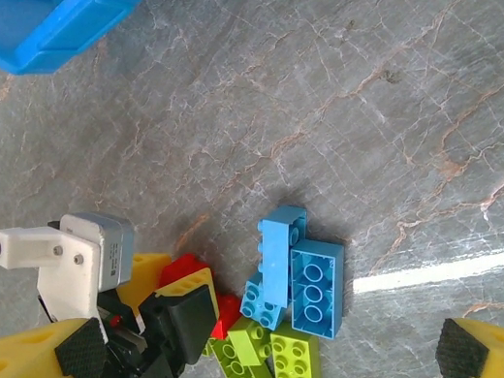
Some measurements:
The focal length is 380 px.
Question: On screen, is the light blue brick @ [317, 263] positioned down or up compared with the lime brick @ [248, 336]?
Answer: Up.

Question: Do you think the light blue brick @ [317, 263] is narrow enough for the gripper fingers if they open to 0.06m? (Y/N)
Answer: Y.

Question: vertically in the picture, does the light blue brick @ [317, 263] go down or up to reach the lime-green plastic brick @ [296, 348]?
Answer: Down.

Question: Is the lime brick @ [248, 336] too wide relative to a 0.04m gripper opening? (Y/N)
Answer: N.

